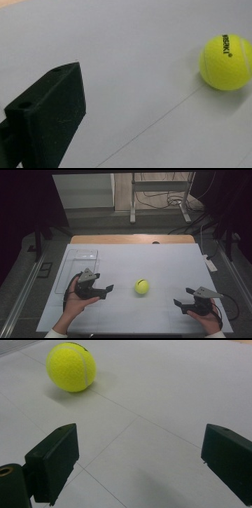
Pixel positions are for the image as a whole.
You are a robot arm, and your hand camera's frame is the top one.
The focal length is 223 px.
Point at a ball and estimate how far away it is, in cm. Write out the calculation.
Position in the image: (227, 61)
Edges: (227, 35), (227, 90)
Size in the image = 90 - 35 = 55 px
Actual size ≈ 6.2 cm
Depth = focal length × actual size / size in the image = 223 × 6.2 / 55 = 25.1 cm
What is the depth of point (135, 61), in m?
0.297
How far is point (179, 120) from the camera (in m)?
0.251
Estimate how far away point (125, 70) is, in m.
0.286
